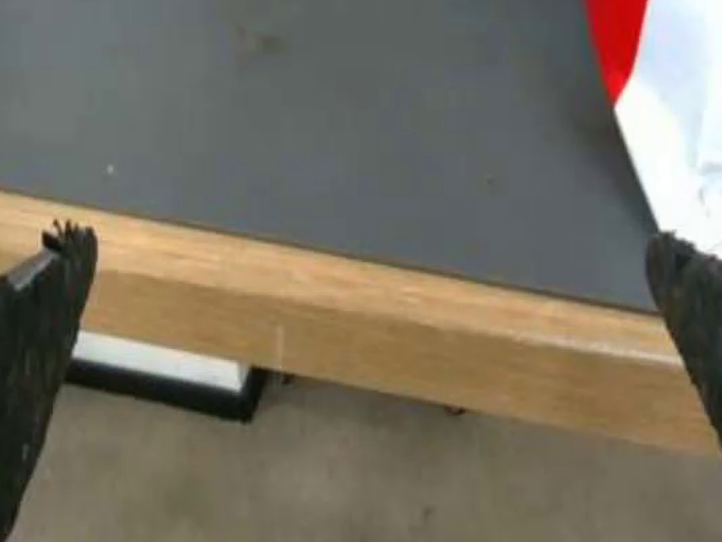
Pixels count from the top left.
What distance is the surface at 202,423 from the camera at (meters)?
1.255 m.
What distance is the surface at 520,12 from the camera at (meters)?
0.367 m.
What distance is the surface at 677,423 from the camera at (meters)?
0.178 m.
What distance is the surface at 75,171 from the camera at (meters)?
0.257 m.
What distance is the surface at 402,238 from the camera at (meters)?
0.217 m.
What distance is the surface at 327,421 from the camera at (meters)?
1.250 m.
